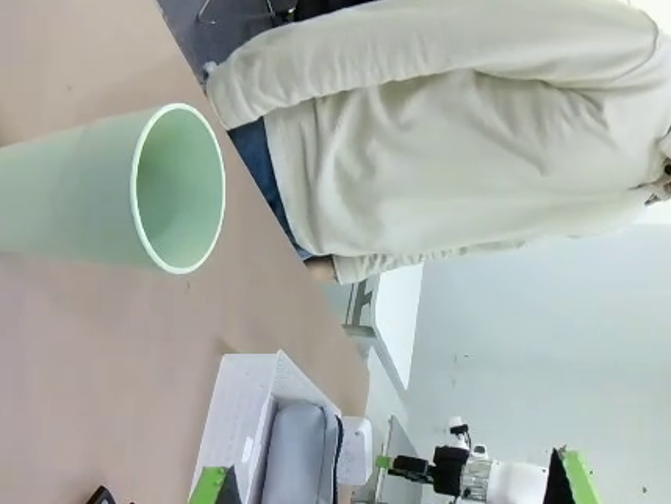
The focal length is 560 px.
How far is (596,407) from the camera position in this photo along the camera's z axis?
3502mm

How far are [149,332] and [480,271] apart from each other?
2.958m

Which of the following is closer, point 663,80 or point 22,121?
point 22,121

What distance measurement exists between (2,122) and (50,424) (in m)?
0.227

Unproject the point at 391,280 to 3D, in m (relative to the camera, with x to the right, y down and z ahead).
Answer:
(0.160, 0.081, 1.599)

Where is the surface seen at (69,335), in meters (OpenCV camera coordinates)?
(-0.212, 0.062, 0.412)

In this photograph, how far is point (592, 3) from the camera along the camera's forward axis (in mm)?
636

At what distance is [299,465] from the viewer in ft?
2.293

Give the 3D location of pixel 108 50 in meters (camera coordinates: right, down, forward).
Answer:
(-0.194, -0.176, 0.442)

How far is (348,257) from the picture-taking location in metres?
0.951

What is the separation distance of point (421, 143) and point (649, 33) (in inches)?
13.60

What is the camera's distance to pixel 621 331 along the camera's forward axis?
3.257 meters

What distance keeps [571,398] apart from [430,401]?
100.8 centimetres

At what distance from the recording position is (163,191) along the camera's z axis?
0.342 meters

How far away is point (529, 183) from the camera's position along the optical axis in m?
0.747

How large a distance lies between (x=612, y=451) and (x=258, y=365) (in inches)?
139.66

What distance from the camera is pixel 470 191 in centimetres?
77.0

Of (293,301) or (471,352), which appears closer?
(293,301)

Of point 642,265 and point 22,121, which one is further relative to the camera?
point 642,265

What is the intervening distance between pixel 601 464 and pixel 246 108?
358.1cm

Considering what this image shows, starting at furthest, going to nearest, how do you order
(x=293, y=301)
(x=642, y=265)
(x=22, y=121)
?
(x=642, y=265)
(x=293, y=301)
(x=22, y=121)

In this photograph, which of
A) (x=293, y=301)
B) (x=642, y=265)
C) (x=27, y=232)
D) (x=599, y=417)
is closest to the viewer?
(x=27, y=232)

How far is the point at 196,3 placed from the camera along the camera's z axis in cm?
198.5
